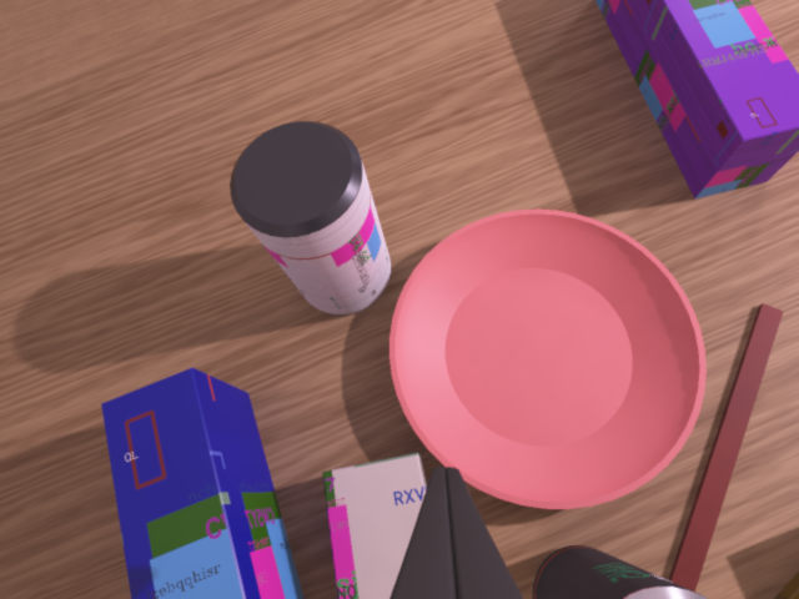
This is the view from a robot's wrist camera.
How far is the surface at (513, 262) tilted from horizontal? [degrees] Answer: 27°.
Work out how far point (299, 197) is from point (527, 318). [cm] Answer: 17cm.
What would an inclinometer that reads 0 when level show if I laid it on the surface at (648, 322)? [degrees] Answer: 29°.
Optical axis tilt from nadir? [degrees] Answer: 21°.
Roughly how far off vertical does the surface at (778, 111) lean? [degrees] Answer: 90°.
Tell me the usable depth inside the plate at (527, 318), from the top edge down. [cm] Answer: 2cm.
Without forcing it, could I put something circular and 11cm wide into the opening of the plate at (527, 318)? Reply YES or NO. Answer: YES.
